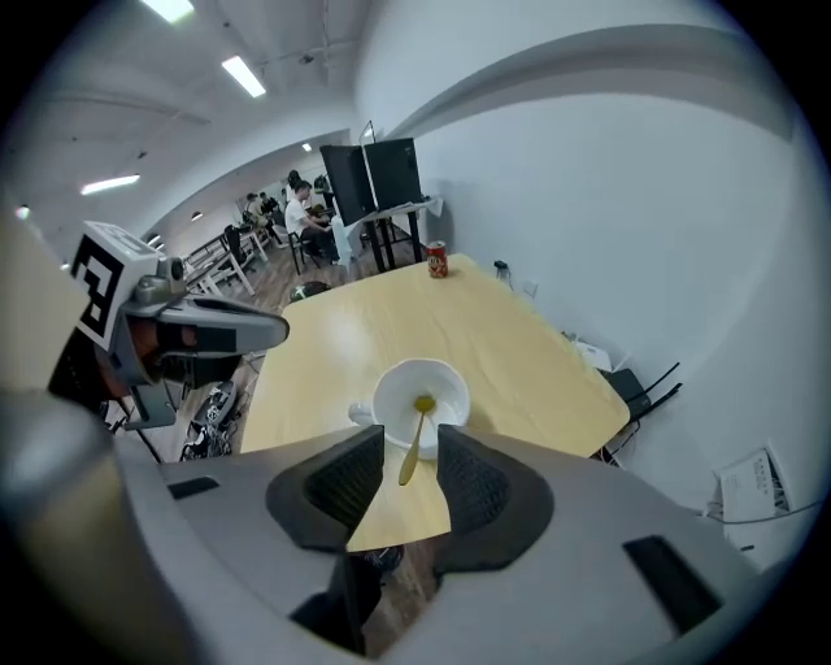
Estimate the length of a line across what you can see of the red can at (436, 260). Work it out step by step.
Real size ~ 9.3 cm
Edges: (434, 241), (439, 277)
Size in pixels = sqrt((439 - 434)**2 + (277 - 241)**2) = 36 px
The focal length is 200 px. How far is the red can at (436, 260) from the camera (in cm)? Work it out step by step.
Distance = focal length * real size / size in pixels = 200 * 9.3 / 36 = 51.7 cm
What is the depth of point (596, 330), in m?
0.671
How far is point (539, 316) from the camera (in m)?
0.356
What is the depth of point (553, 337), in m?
0.314
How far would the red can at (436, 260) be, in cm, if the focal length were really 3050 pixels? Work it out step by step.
Distance = focal length * real size / size in pixels = 3050 * 9.3 / 36 = 787.9 cm
